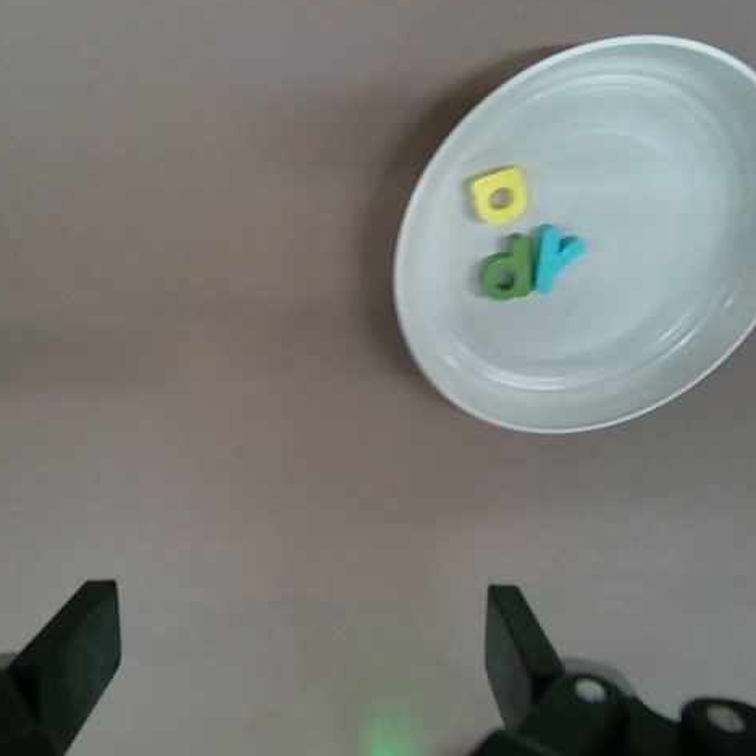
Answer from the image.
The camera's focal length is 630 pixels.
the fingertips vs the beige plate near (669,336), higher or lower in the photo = lower
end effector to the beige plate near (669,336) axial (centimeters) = 18.7
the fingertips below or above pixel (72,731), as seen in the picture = above
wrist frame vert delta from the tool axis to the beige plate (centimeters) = up by 5.7
